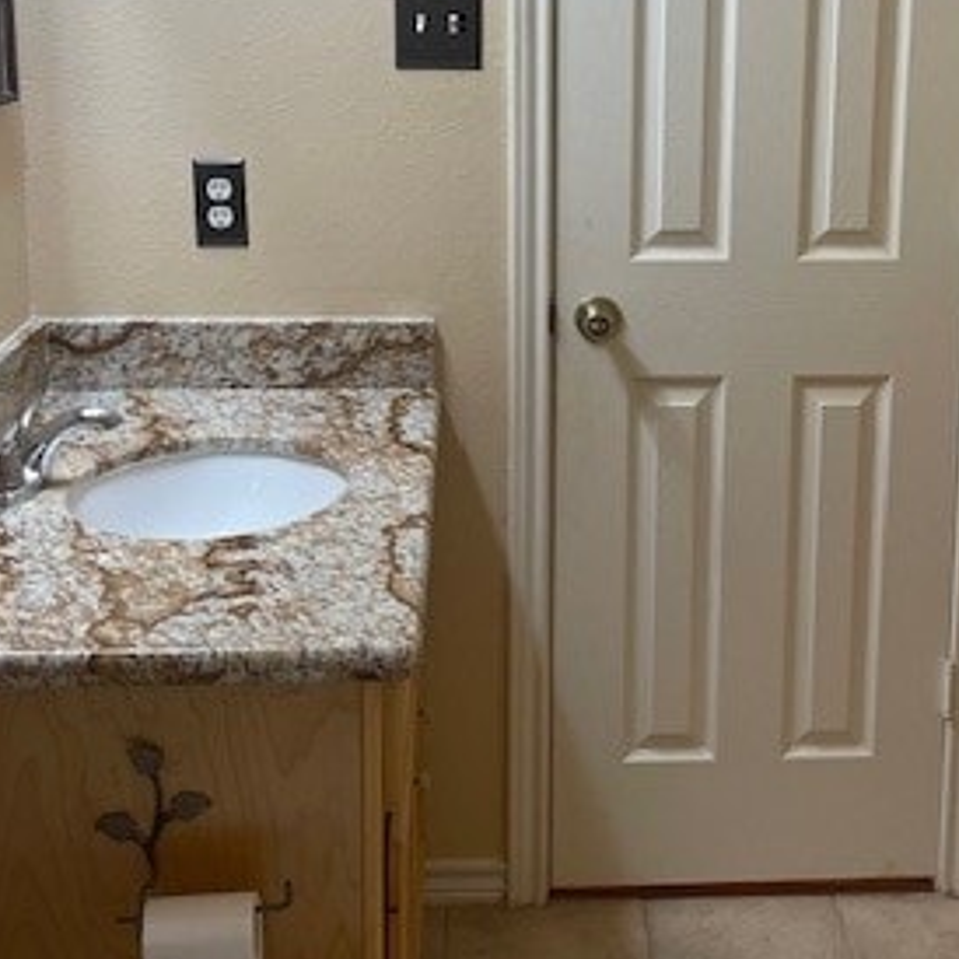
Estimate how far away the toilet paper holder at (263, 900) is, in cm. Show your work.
Edges: (136, 904), (293, 897)
Actual size ≈ 14.6 cm
Apparent size = √((293 - 136)² + (904 - 897)²) = 157 px
Focal length ≈ 1600 px
Distance = focal length × actual size / apparent size = 1600 × 14.6 / 157 = 148.8 cm
